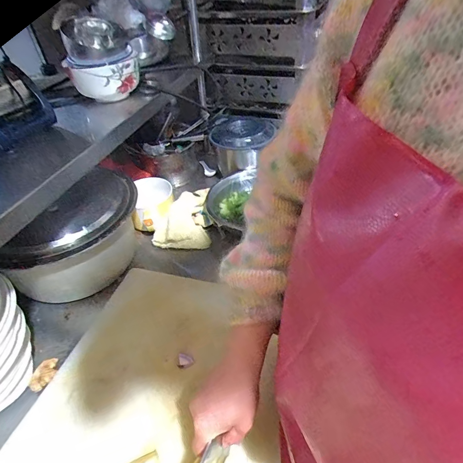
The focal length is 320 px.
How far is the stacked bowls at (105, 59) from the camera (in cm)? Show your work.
Edges: (100, 18), (100, 102)
Actual span: about 16.7 cm
Span in pixels = 102 - 18 = 84 px
Depth = focal length * actual span / span in pixels = 320 * 16.7 / 84 = 63.6 cm
